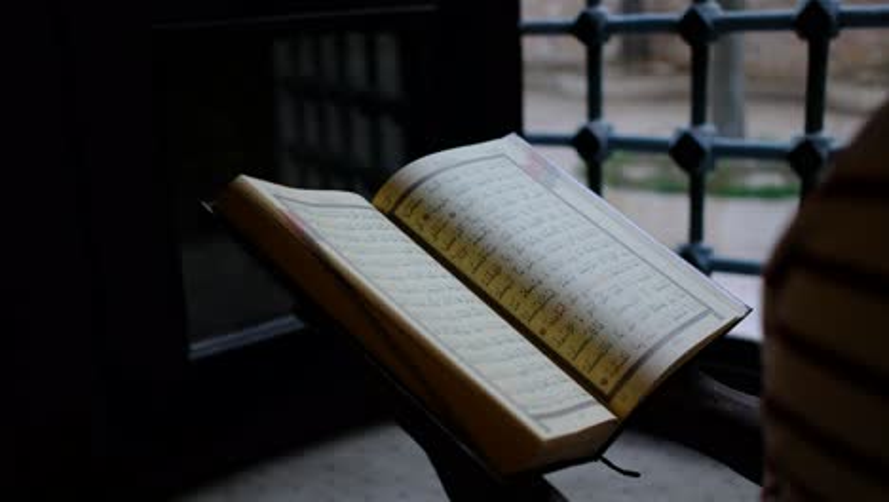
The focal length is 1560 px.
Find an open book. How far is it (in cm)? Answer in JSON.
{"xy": [492, 295], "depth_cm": 93.9}
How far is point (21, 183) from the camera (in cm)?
127.9
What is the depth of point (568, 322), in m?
0.921
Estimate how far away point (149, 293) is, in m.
1.363
